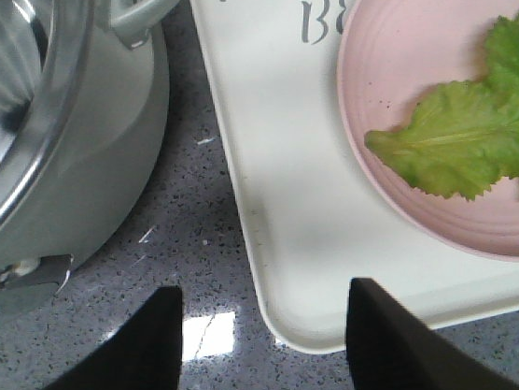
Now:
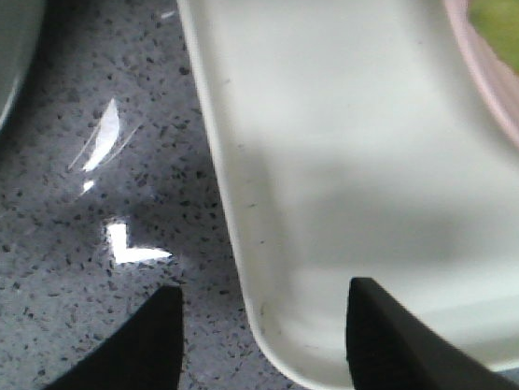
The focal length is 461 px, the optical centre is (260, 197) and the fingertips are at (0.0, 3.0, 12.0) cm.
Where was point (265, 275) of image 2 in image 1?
[268, 285]
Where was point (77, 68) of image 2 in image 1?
[166, 173]
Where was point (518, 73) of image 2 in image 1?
[395, 171]
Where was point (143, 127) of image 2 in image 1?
[200, 203]
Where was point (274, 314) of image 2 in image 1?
[274, 308]
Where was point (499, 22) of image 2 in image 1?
[383, 146]
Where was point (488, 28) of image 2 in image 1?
[377, 149]
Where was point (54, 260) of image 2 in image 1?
[146, 280]
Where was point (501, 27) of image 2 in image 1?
[384, 148]
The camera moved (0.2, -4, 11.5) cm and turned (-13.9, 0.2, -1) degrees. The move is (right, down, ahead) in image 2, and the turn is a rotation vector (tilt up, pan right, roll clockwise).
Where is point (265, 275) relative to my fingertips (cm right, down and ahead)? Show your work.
Match in image 1: (268, 285)
Lens distortion: small
Without the rotation = (268, 285) rotated by (13.9, -0.2, 1) degrees = (266, 172)
Parallax in y = 172 - 275 = -103 px
Pixels from centre = 172 - 197 = -25 px
Depth = (focal length × move down - pixels from centre × move ahead) / parallax = (461 × (-4) - (-25) × 11.5) / (-103) = (-1844 - (-287.5)) / (-103) = -1556.5 / (-103) = 15.1 cm
Right of the camera = (x - centre x) × depth / focal length = (265 - 260) × 15.1 / 461 = 0.2 cm
Down from the camera = (y - centre y) × depth / focal length = (275 - 197) × 15.1 / 461 = 2.6 cm
From the fingertips = (right, down, depth) - fingertips = (0.2, 2.6, 15.1) - (0.0, 3.0, 12.0) = (0.2, -0.4, 3.1) cm
Would the fingertips close on that exact spot? no
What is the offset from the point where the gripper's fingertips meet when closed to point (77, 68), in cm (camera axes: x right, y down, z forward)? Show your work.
Match in image 1: (166, 173)
Lens distortion: small
Without the rotation = (166, 173) rotated by (13.9, -0.2, 1) degrees = (162, 55)
Parallax in x = 162 - 77 = 85 px
Pixels from centre = 162 - 260 = -98 px
Depth = (focal length × move right - pixels from centre × move ahead) / parallax = (461 × 0.2 - (-98) × 11.5) / 85 = (92.2 - (-1127)) / 85 = 1219.2 / 85 = 14.3 cm
Right of the camera = (x - centre x) × depth / focal length = (77 - 260) × 14.3 / 461 = -5.7 cm
Down from the camera = (y - centre y) × depth / focal length = (68 - 197) × 14.3 / 461 = -4.0 cm
From the fingertips = (right, down, depth) - fingertips = (-5.7, -4.0, 14.3) - (0.0, 3.0, 12.0) = (-5.7, -7.0, 2.3) cm
Would the fingertips close on that exact spot? no
